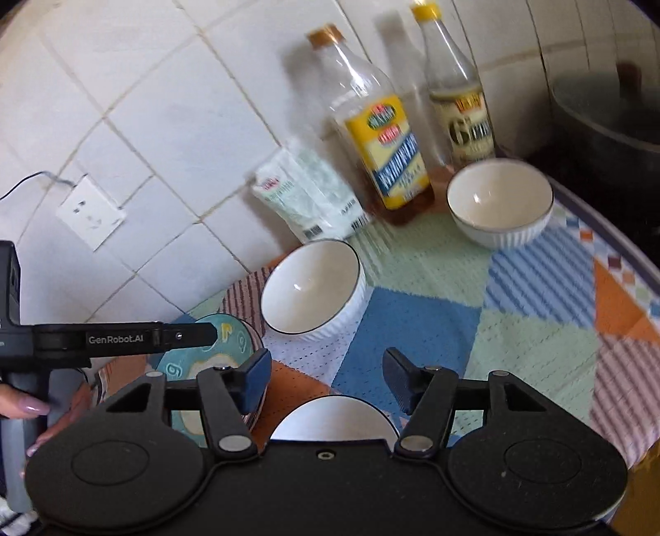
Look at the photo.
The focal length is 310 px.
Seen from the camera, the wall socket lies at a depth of 32 cm.
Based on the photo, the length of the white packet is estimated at 14 cm.
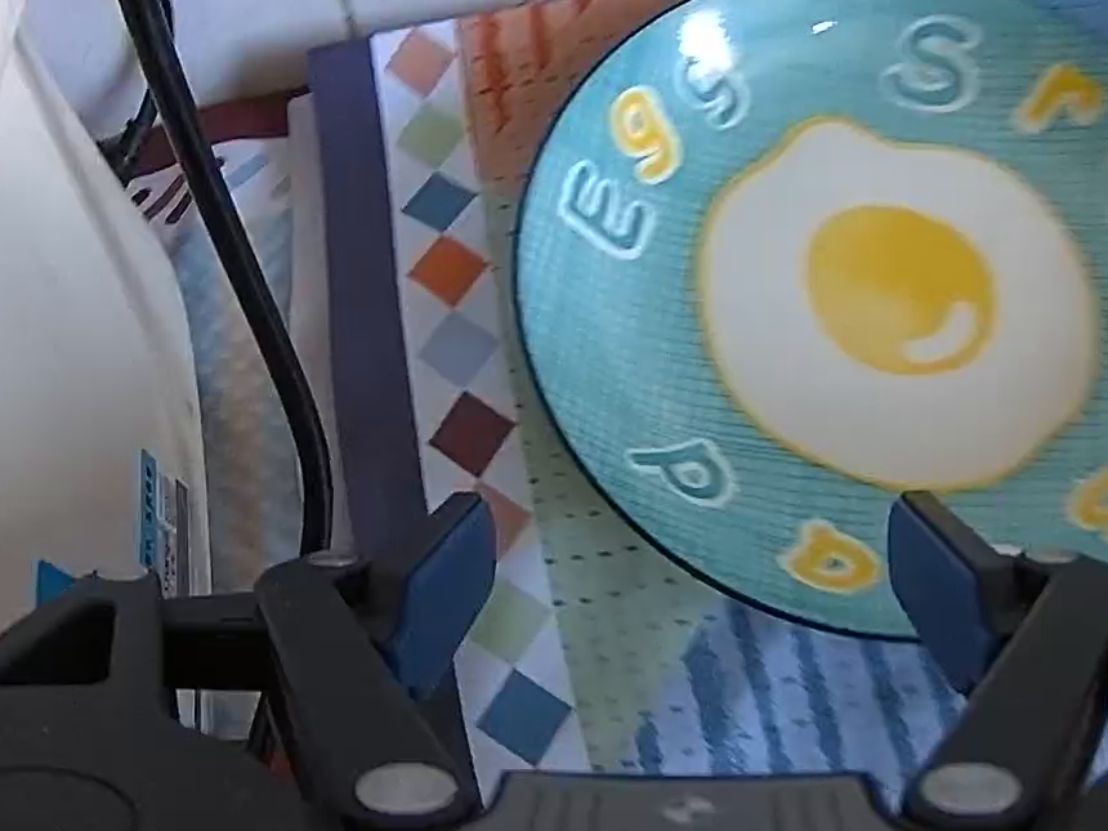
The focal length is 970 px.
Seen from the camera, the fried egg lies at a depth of 26 cm.
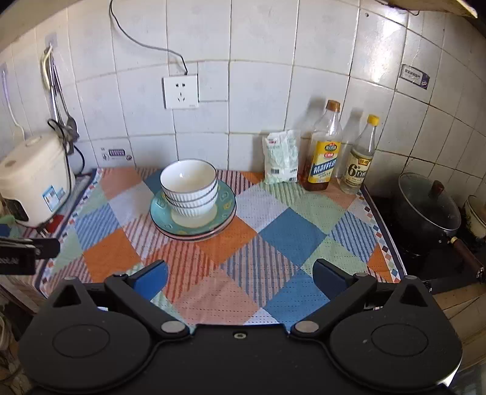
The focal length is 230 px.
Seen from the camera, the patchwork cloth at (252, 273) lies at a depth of 43 cm.
